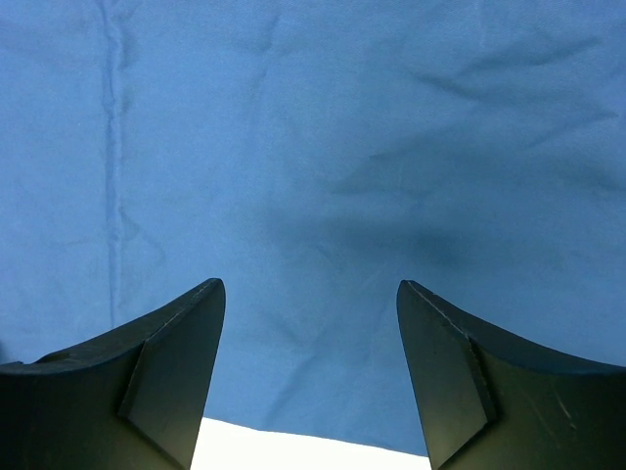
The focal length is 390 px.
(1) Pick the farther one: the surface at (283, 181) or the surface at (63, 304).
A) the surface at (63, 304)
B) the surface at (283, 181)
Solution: A
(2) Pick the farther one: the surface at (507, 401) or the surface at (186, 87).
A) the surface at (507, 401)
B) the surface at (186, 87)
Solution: B
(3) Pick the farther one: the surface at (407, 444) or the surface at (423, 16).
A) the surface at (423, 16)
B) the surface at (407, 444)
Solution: B
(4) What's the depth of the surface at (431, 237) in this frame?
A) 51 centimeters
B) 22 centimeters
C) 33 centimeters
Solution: B
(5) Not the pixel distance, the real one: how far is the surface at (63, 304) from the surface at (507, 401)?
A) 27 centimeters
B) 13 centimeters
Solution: A
